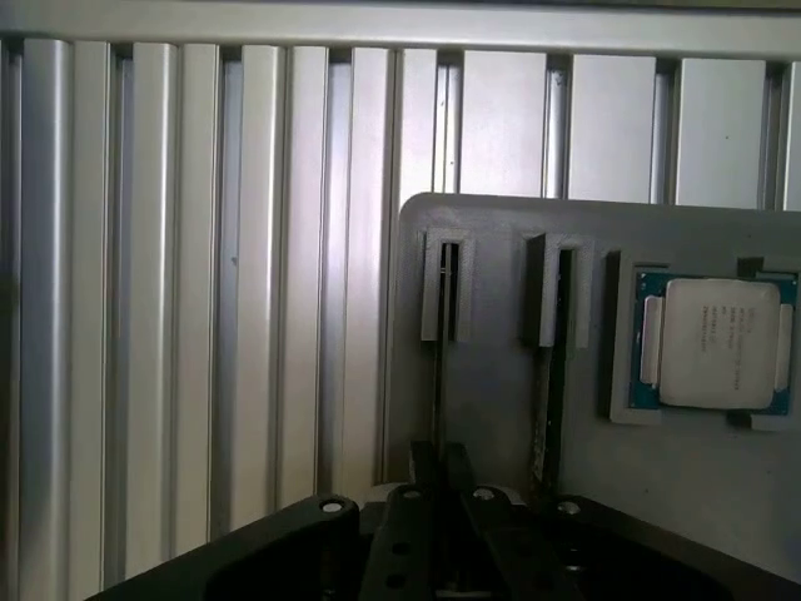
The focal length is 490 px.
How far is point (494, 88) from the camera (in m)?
0.177
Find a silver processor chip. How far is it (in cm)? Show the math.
Pixel: (720, 342)
Edge pixels: (715, 409), (724, 279)
Span in pixels = √((724 − 715)² + (409 − 279)²) = 130 px
Physical span ≈ 4.2 cm
Distance from the camera = focal length × physical span / span in pixels = 490 × 4.2 / 130 = 15.8 cm
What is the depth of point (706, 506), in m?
0.171
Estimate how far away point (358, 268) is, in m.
0.179
